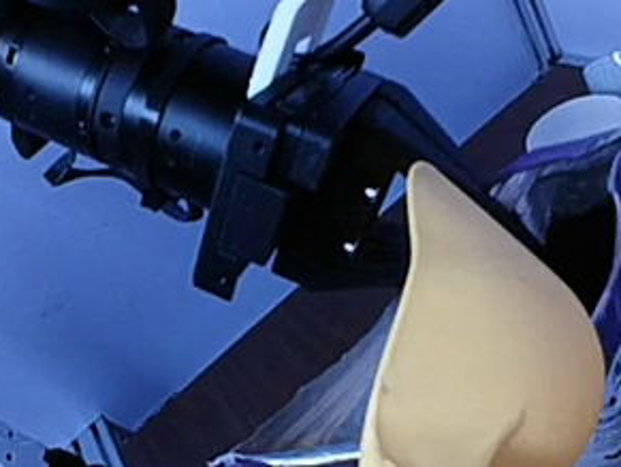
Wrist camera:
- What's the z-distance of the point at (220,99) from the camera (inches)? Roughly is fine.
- 9 in
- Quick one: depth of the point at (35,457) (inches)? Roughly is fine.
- 21 in
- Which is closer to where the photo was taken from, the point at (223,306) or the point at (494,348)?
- the point at (494,348)
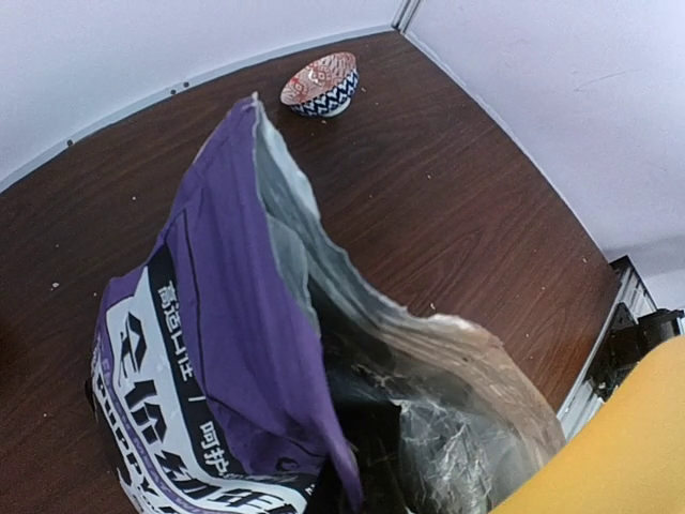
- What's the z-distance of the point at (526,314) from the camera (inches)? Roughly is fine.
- 19 in
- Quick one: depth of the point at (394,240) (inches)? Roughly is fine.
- 18 in
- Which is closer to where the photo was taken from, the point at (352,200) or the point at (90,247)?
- the point at (90,247)
